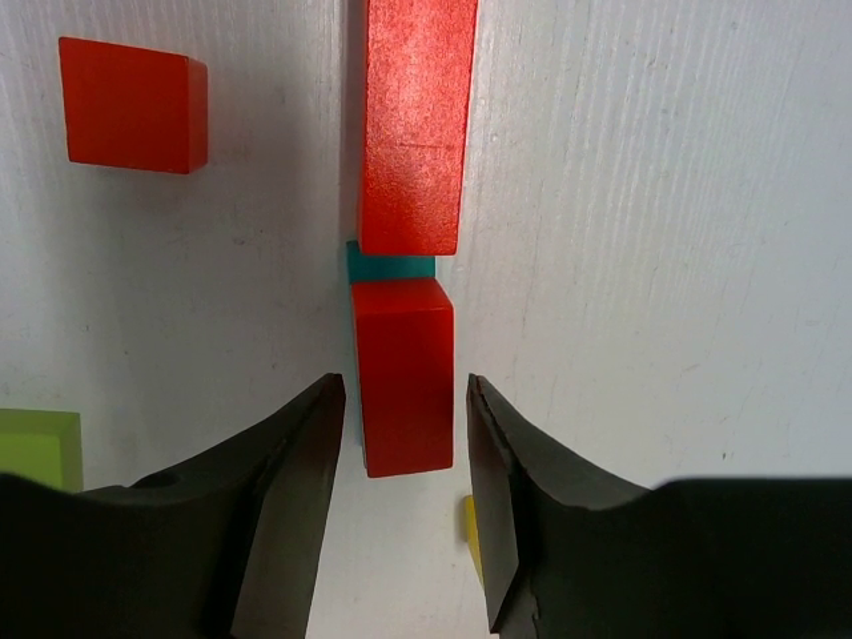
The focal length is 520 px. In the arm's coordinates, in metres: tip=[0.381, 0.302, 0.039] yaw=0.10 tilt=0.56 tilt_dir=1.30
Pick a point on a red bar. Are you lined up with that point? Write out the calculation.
Red bar: pixel (418, 39)
Where the gripper would land: (404, 385)
Error right in the image ≈ 0.003 m
Error up in the image ≈ 0.088 m
Image right, in the arm's axes = (cos(yaw), sin(yaw)) = (cos(0.10), sin(0.10)) = (0.995, 0.100)
Image up, in the arm's axes = (-sin(yaw), cos(yaw)) = (-0.100, 0.995)
Move = error right × image right + error up × image up = 0.003 × (0.995, 0.100) + 0.088 × (-0.100, 0.995) = (-0.006, 0.088) m
Target = tip + move = (0.381, 0.302) + (-0.006, 0.088) = (0.375, 0.390) m
Distance to move = √((-0.006)² + 0.088²) = 0.088 m
Lined up (within 0.02 m)? 0.088 ≥ 0.02, so no
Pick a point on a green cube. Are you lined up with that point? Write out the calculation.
Green cube: pixel (40, 439)
Where the gripper would land: (404, 385)
Error right in the image ≈ -0.106 m
Error up in the image ≈ -0.017 m
Image right, in the arm's axes = (cos(yaw), sin(yaw)) = (cos(0.10), sin(0.10)) = (0.995, 0.100)
Image up, in the arm's axes = (-sin(yaw), cos(yaw)) = (-0.100, 0.995)
Move = error right × image right + error up × image up = -0.106 × (0.995, 0.100) + (-0.017) × (-0.100, 0.995) = (-0.104, -0.028) m
Target = tip + move = (0.381, 0.302) + (-0.104, -0.028) = (0.277, 0.274) m
Distance to move = √((-0.104)² + (-0.028)²) = 0.108 m
Lined up (within 0.02 m)? 0.108 ≥ 0.02, so no
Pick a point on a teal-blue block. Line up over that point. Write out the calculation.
Teal-blue block: pixel (365, 266)
Where the gripper would land: (404, 385)
Error right in the image ≈ -0.009 m
Error up in the image ≈ 0.032 m
Image right, in the arm's axes = (cos(yaw), sin(yaw)) = (cos(0.10), sin(0.10)) = (0.995, 0.100)
Image up, in the arm's axes = (-sin(yaw), cos(yaw)) = (-0.100, 0.995)
Move = error right × image right + error up × image up = -0.009 × (0.995, 0.100) + 0.032 × (-0.100, 0.995) = (-0.012, 0.031) m
Target = tip + move = (0.381, 0.302) + (-0.012, 0.031) = (0.369, 0.333) m
Distance to move = √((-0.012)² + 0.031²) = 0.033 m
Lined up already (within 0.02 m)? 0.033 ≥ 0.02, so no
